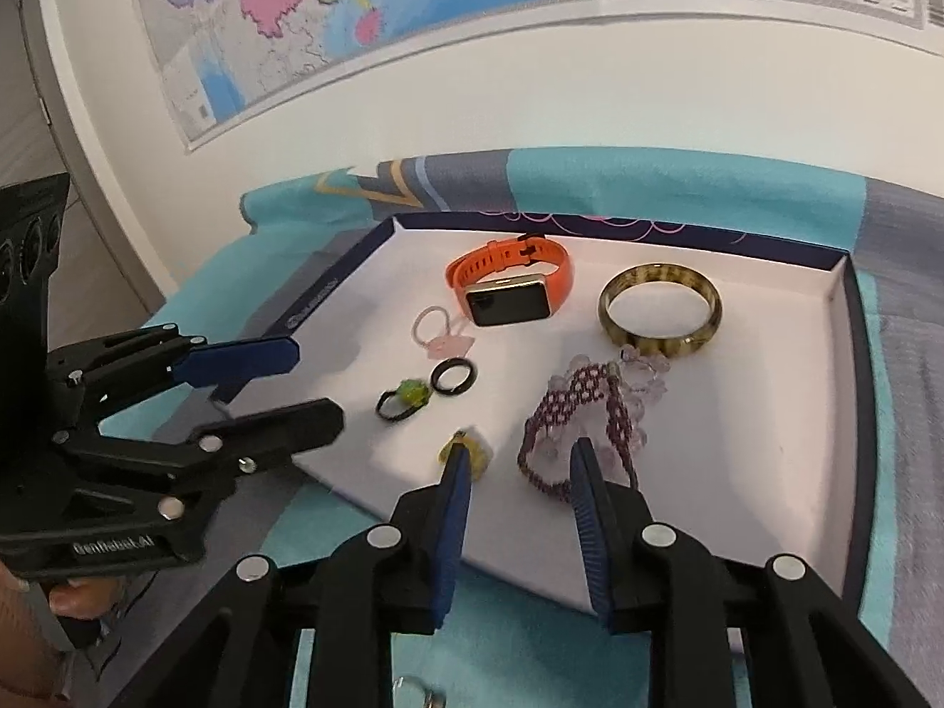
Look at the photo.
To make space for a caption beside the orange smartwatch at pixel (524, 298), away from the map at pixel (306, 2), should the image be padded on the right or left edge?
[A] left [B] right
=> [B]
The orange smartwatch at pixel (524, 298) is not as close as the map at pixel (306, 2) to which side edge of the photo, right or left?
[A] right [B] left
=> [B]
